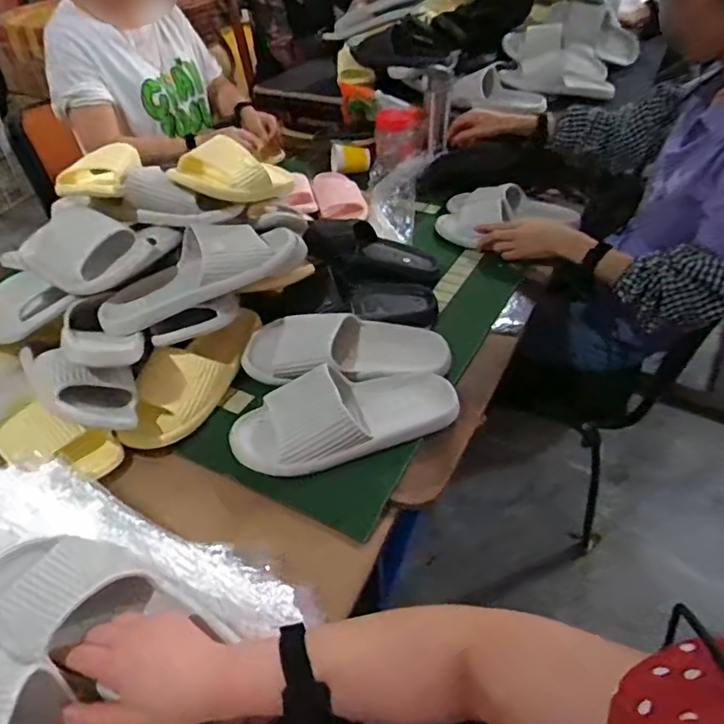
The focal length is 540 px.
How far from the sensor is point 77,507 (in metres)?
0.58

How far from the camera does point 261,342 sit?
0.79 meters

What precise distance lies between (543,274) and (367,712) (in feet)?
2.77

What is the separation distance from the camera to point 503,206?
44.99 inches

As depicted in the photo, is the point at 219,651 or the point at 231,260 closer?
the point at 219,651

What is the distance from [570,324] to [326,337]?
2.162ft

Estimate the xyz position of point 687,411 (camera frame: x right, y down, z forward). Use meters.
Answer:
(1.032, 0.157, 1.725)

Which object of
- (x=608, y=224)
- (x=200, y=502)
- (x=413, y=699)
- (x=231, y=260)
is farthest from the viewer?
(x=608, y=224)

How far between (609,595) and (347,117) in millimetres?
1444

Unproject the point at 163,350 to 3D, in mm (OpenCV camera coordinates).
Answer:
(-268, -16, 737)

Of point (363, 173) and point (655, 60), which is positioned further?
point (655, 60)

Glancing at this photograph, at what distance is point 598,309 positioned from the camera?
1048 mm

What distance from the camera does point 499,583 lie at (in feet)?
4.77

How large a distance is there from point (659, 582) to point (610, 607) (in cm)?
13.6

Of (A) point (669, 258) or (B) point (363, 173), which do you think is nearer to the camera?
(A) point (669, 258)

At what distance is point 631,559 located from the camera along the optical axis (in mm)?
1387

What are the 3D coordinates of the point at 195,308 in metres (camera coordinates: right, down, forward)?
(-0.228, -0.073, 0.747)

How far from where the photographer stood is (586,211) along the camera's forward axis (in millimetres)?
1366

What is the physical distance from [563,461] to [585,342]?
1.623 feet

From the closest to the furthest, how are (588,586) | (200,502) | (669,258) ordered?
(200,502) → (669,258) → (588,586)

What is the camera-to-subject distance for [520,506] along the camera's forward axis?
4.997 feet

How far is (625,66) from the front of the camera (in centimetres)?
181.2

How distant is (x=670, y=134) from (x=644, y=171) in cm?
10.3
